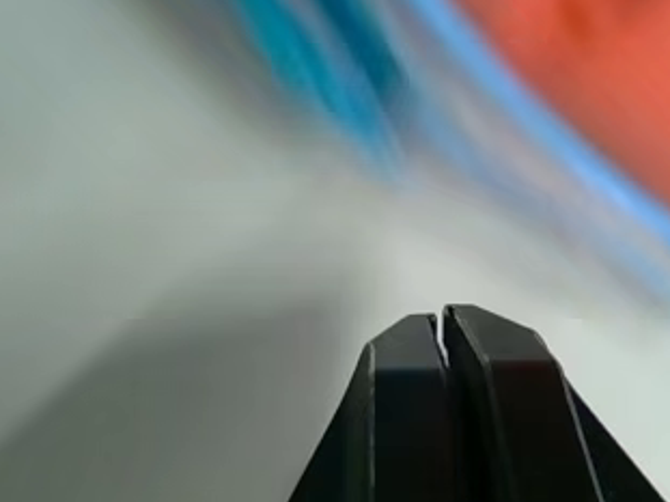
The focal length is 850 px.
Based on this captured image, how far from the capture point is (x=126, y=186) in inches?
3.77

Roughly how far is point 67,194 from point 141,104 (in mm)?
14

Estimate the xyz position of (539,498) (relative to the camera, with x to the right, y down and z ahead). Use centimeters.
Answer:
(1.5, 1.8, 6.0)

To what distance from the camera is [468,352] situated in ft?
0.251

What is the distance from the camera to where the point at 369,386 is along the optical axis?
73 millimetres

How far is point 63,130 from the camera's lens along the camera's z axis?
0.093 meters

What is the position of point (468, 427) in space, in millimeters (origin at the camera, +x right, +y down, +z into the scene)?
(11, 15, 71)

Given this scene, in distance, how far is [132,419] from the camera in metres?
0.092

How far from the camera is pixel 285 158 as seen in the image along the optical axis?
0.355 feet

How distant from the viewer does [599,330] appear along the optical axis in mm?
149

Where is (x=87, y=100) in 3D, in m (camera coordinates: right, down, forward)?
(-0.027, -0.016, 0.095)

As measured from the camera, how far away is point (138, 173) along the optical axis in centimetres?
9.7

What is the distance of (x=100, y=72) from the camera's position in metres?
0.096

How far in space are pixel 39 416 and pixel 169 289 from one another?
0.063 ft
